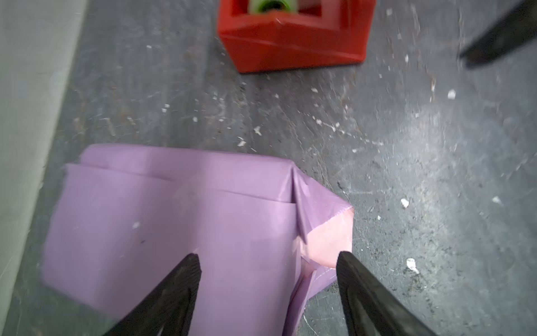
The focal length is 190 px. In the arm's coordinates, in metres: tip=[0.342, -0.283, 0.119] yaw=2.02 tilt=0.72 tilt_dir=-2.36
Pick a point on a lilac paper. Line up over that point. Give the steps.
Lilac paper: at (152, 204)
Where the gripper would land: (279, 252)
Offset right in the image: about -0.104 m
Offset up in the image: about 0.029 m
Image right, in the arm's axes = (cos(yaw), sin(yaw)) = (cos(2.02), sin(2.02)) = (-0.434, 0.901)
Image up, in the arm's axes = (-sin(yaw), cos(yaw)) = (-0.901, -0.434)
Move = offset right * image right + offset up * image up = -0.104 * (-0.434, 0.901) + 0.029 * (-0.901, -0.434) = (0.019, -0.106) m
Target = tip + move = (0.342, -0.283) + (0.019, -0.106) = (0.361, -0.389) m
Length of the move = sqrt(0.019^2 + (-0.106)^2) = 0.108 m
Already lined up (within 0.02 m)? 0.108 >= 0.02, so no
